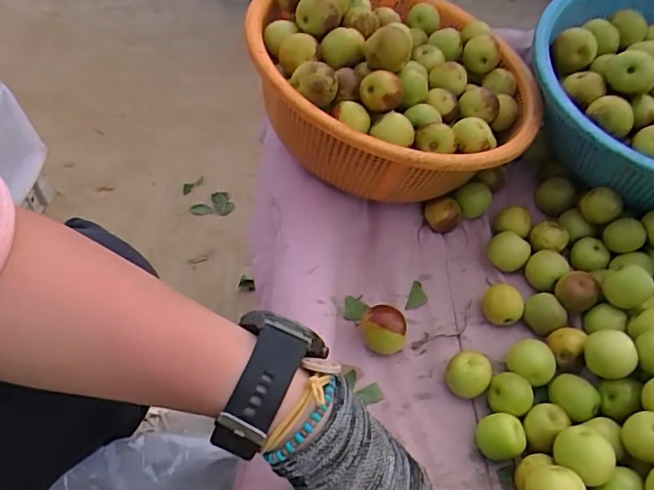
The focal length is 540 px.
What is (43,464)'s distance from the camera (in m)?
0.349

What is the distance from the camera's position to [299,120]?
0.405 metres

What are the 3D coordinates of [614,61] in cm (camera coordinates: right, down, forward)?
(22.9, -14.6, 43.4)

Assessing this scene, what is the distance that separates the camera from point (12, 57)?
125.2 centimetres

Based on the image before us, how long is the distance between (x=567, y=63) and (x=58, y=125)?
43.36 inches

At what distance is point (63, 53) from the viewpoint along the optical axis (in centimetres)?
123.5

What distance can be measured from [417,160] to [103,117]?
0.949 metres

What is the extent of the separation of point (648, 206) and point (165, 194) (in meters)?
0.830

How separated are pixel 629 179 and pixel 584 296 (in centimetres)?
10.3

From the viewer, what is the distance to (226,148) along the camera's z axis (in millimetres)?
1052

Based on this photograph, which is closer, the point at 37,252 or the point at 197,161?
the point at 37,252

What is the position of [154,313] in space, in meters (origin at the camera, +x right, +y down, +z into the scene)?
(-0.083, 0.033, 0.262)

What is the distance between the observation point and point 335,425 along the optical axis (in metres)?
0.244

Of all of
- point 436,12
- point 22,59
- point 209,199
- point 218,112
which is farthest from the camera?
point 22,59

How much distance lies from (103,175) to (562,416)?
0.962 metres

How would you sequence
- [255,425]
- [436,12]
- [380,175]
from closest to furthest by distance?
[255,425], [380,175], [436,12]

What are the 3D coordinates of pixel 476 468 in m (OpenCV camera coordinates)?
(0.102, 0.152, 0.371)

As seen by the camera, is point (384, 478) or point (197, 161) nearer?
point (384, 478)

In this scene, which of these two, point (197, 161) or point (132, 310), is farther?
point (197, 161)

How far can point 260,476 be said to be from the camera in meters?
0.347

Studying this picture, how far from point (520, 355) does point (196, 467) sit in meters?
0.289

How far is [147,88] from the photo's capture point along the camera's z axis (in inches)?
42.78

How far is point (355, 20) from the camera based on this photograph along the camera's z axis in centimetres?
48.2
